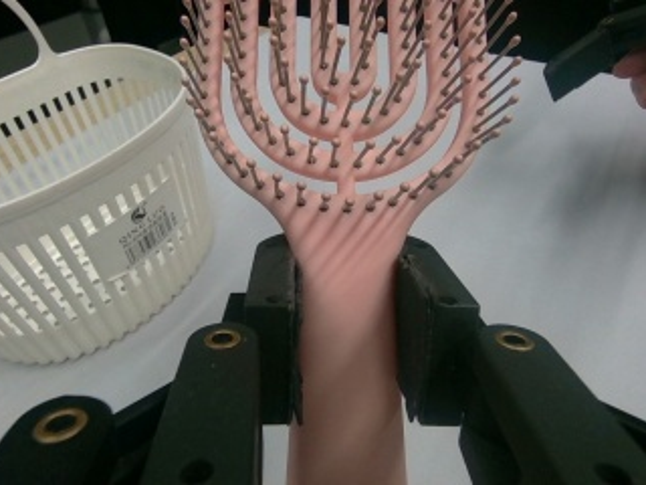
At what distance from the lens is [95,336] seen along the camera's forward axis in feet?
0.682

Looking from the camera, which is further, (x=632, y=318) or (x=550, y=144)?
(x=550, y=144)

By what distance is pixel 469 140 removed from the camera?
0.295ft

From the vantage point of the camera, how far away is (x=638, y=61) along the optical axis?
0.262m

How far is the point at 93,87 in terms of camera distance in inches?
10.52

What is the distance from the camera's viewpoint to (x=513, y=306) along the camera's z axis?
0.240 meters

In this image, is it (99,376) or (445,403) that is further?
(99,376)

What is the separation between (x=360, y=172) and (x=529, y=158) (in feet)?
0.979

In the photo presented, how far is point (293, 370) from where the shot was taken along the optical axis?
7.7 centimetres

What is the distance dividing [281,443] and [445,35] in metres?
0.168

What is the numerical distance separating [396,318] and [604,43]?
0.265 metres

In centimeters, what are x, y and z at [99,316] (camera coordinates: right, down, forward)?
(-10.5, 3.5, 20.1)

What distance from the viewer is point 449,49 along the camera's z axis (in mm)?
90

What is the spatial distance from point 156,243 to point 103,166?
52 mm

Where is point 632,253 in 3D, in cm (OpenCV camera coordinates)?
(18.3, 0.7, 26.6)

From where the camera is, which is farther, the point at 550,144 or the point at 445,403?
the point at 550,144

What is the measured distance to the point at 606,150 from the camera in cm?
34.1

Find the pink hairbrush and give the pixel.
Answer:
(350, 152)
